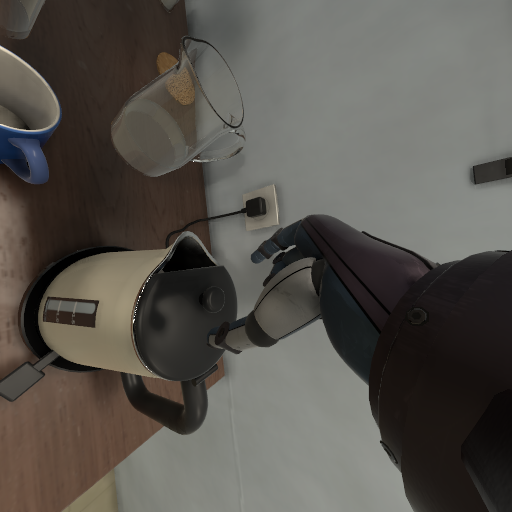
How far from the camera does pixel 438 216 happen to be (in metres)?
0.275

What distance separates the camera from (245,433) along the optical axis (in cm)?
48.4

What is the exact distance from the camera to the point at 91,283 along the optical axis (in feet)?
0.633

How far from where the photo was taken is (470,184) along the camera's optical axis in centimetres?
25.7

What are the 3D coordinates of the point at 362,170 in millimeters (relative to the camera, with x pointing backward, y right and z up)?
(-322, 175, 140)

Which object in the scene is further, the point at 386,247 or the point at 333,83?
the point at 333,83

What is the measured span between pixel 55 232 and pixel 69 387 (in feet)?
0.694

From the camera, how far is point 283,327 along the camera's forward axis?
0.268 ft

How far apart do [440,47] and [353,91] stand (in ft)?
0.350

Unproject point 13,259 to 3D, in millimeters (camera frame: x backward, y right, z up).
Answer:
(-236, -292, -4)

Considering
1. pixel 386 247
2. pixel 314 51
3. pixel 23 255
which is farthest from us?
pixel 314 51

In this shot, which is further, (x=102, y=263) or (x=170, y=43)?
(x=170, y=43)

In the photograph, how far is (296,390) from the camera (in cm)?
40.5

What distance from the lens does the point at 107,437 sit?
11.58 inches

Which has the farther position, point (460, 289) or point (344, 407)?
point (344, 407)

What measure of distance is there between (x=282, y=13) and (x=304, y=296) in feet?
1.892

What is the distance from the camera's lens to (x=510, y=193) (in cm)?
23.9

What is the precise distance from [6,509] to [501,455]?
44.1 cm

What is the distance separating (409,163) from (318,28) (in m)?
0.297

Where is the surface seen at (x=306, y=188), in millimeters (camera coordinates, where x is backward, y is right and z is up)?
(-373, 96, 128)

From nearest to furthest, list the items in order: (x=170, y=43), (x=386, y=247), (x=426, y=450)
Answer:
(x=426, y=450) → (x=386, y=247) → (x=170, y=43)

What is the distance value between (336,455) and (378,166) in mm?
520

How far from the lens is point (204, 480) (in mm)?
578
